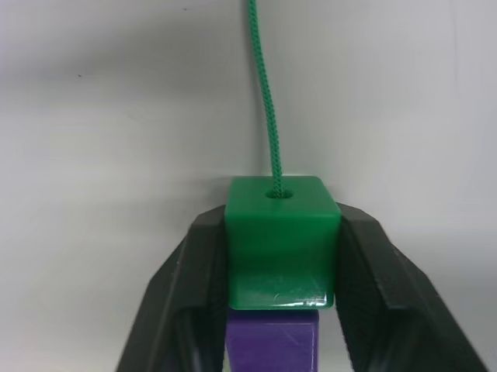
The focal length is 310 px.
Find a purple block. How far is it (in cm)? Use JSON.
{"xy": [272, 349], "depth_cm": 9.0}
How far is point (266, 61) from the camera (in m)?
0.083
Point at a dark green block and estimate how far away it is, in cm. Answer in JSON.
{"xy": [281, 247], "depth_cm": 7.6}
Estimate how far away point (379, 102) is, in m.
0.085
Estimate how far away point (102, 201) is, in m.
0.103
